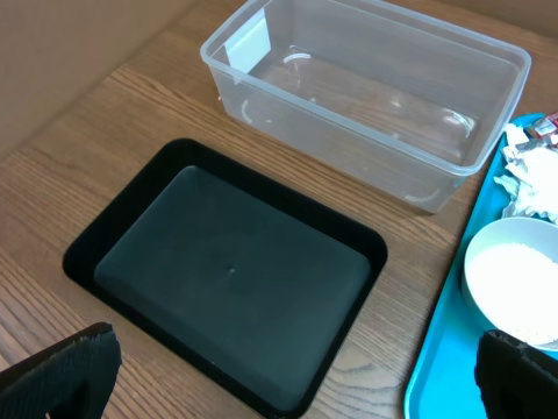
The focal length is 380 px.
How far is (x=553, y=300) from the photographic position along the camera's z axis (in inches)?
13.06

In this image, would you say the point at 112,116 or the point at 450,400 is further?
the point at 112,116

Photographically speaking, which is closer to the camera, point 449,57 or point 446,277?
point 446,277

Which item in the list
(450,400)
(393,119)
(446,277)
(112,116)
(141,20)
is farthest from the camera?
(141,20)

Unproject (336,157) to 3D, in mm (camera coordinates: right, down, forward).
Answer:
(65, -58, 422)

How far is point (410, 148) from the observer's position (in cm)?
33.3

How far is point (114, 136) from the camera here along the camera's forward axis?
49.5cm

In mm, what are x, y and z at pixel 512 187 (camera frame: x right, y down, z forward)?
(253, -23, 394)

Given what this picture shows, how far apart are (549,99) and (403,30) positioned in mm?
221

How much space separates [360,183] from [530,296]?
7.97 inches

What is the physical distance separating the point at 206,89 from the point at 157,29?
152 millimetres

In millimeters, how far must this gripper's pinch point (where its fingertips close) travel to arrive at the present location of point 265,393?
272

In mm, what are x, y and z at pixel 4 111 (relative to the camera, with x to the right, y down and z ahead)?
(-330, -118, 468)

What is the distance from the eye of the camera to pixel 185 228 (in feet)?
1.379

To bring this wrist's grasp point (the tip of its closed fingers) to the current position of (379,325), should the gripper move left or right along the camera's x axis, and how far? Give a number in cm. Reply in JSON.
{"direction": "right", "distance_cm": 9.2}

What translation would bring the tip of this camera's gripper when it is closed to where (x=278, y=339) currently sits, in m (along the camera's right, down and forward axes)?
(-0.004, 0.088, 0.260)

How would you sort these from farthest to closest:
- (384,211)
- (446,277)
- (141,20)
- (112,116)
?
1. (141,20)
2. (112,116)
3. (384,211)
4. (446,277)

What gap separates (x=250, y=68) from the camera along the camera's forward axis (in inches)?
19.81

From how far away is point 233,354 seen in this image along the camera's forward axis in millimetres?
352

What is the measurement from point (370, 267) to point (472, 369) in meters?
0.128

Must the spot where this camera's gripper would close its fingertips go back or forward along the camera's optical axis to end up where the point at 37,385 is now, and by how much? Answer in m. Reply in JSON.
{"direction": "back", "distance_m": 0.026}

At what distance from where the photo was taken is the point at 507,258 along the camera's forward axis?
0.357m

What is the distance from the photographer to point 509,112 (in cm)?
34.2

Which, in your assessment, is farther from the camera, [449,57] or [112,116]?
[112,116]

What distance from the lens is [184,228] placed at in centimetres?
42.0

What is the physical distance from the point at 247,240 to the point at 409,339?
0.621ft

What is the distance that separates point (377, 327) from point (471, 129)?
0.900 ft
